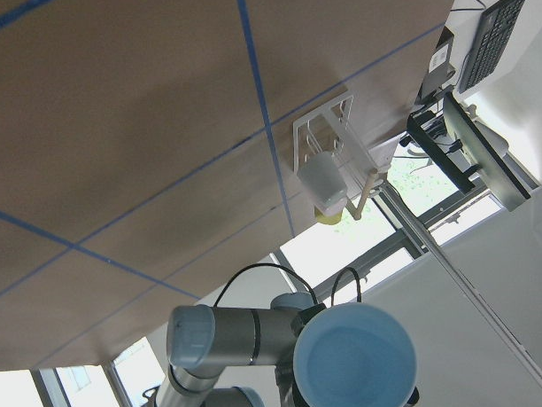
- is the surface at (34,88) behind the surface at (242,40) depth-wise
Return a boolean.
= False
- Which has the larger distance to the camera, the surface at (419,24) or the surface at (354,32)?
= surface at (419,24)
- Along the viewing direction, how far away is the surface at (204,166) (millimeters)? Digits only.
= 539
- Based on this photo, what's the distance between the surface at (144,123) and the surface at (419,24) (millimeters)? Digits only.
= 509
